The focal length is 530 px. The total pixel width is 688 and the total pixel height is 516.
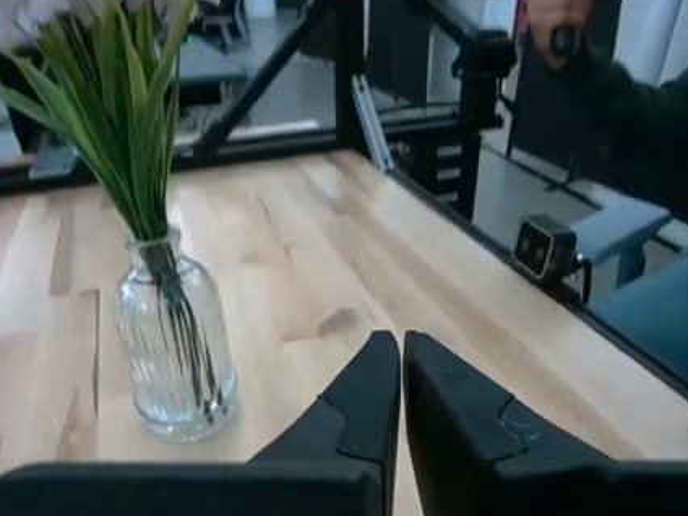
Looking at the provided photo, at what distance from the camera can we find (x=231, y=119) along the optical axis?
739 mm

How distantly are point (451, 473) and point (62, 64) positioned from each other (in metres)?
0.24

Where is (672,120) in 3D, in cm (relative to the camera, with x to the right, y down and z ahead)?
(37.4, -15.6, 58.8)

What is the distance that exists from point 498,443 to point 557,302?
0.42 meters

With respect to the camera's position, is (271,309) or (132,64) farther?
(271,309)

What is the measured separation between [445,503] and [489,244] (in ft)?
1.60

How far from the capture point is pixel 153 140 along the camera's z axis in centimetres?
25.4

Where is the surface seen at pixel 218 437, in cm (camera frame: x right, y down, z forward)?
(-7.9, 11.3, 32.9)

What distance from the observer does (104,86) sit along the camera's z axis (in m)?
0.24

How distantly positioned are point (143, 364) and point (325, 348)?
14.4 centimetres

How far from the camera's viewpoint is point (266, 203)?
0.64 metres

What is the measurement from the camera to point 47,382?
1.230ft

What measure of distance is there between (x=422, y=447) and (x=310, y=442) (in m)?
0.03

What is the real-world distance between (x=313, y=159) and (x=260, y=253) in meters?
0.28

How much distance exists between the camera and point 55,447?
1.064 feet

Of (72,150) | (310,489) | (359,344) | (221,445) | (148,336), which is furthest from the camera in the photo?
(72,150)

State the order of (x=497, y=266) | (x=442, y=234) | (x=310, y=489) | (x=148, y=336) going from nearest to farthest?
(x=310, y=489)
(x=148, y=336)
(x=497, y=266)
(x=442, y=234)

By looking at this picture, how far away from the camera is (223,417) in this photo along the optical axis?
0.33 metres

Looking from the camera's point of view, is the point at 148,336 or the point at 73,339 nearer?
the point at 148,336

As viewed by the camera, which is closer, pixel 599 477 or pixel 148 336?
pixel 599 477

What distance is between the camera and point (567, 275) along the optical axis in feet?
1.52

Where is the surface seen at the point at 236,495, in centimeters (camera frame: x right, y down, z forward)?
(-0.7, 1.6, 3.5)

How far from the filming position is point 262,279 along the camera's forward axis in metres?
0.49
